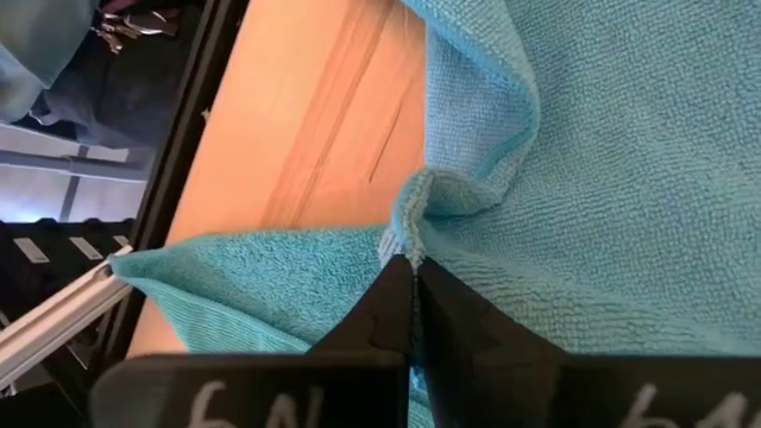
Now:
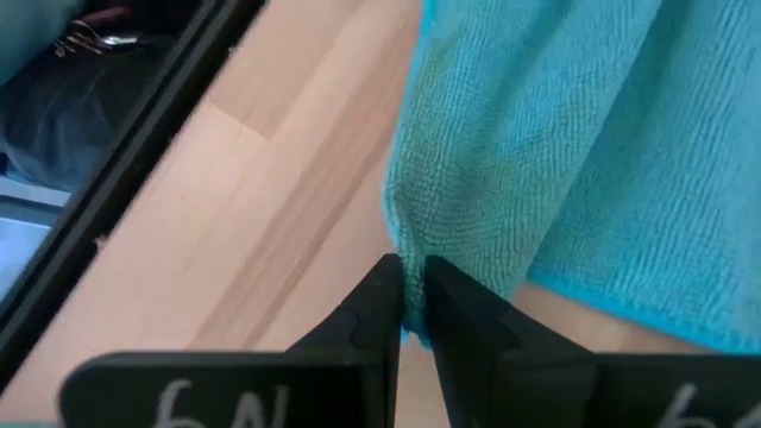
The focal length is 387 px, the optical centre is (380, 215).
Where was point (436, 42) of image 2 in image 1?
out of view
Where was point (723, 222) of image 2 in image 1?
out of view
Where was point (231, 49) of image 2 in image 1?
out of view
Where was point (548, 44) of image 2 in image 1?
out of view
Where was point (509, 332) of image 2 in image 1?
on the gripper
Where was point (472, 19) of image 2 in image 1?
out of view
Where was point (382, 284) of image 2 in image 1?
on the gripper
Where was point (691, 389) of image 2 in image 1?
on the gripper
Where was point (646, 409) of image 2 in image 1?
on the gripper
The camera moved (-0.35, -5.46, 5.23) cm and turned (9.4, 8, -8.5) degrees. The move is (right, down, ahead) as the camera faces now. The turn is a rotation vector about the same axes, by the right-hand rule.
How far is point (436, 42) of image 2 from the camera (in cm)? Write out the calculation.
In image 1: out of view, so can't triangulate
Estimated depth ≈ 13.0 cm
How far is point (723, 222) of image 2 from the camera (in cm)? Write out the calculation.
In image 1: out of view, so can't triangulate
Estimated depth ≈ 10.2 cm
